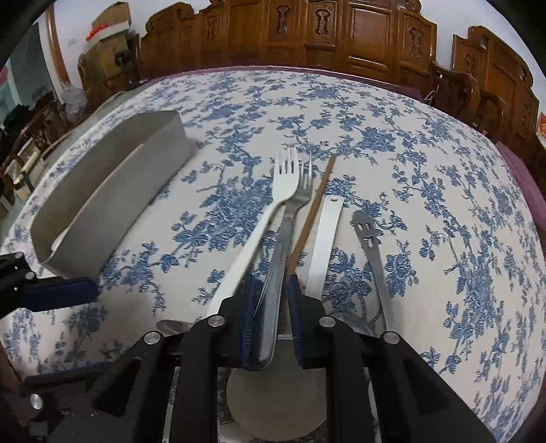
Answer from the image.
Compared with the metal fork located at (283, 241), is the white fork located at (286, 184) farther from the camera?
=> yes
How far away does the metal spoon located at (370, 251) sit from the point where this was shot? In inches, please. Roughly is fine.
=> 6 inches
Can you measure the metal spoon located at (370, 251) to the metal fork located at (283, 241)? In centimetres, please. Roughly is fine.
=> 7 centimetres
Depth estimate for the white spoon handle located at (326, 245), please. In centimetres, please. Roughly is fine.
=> 14 centimetres
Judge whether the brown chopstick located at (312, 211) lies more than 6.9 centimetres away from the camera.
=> yes
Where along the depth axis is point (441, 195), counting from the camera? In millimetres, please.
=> 170 millimetres
